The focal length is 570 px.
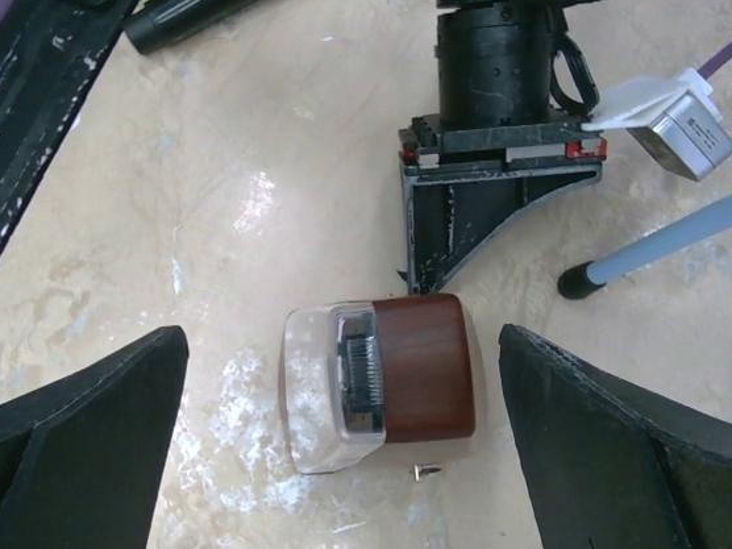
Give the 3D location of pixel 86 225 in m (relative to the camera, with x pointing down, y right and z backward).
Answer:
(-0.032, -0.187, -0.372)

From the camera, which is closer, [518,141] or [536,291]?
[518,141]

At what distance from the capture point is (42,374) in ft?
1.154

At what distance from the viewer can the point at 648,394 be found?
10.0 centimetres

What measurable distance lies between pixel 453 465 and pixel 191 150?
0.859ft

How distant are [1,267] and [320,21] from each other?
10.78 inches

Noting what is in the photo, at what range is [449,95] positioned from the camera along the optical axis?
0.955 feet

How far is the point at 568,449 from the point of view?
0.105 meters

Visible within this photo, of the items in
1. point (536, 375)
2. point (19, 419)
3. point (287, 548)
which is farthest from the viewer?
point (287, 548)

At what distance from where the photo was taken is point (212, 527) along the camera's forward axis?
331 mm

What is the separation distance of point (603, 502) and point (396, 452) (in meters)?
0.256

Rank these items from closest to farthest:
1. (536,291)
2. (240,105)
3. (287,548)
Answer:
(287,548)
(536,291)
(240,105)

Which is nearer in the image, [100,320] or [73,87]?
[100,320]

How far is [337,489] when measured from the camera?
334mm

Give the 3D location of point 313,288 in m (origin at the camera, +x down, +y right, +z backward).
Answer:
(0.009, -0.033, -0.360)

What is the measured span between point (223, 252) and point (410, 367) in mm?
244

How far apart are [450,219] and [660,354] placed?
0.509 ft

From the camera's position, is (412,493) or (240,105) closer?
(412,493)

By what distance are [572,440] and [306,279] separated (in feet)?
0.882

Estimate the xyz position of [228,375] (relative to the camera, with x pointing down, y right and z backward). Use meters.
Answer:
(0.062, -0.085, -0.349)

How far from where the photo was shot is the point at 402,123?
0.382 meters

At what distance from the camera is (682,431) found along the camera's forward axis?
8.2 centimetres

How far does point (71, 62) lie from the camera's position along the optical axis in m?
0.395
